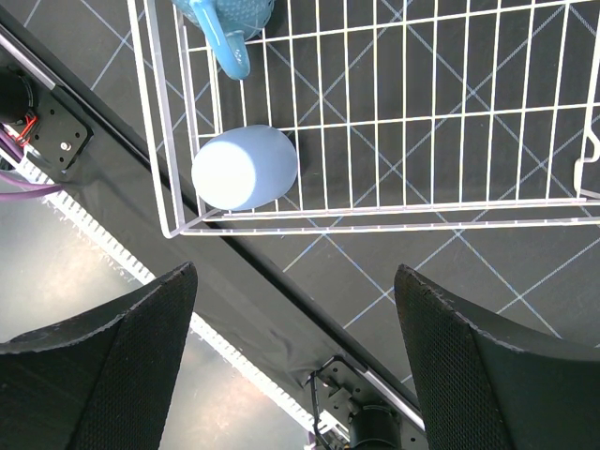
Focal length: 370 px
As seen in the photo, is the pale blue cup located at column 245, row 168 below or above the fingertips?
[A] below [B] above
[B]
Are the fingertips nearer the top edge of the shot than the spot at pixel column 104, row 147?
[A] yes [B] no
[B]
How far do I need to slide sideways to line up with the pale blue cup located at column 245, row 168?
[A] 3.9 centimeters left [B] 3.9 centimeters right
[A]
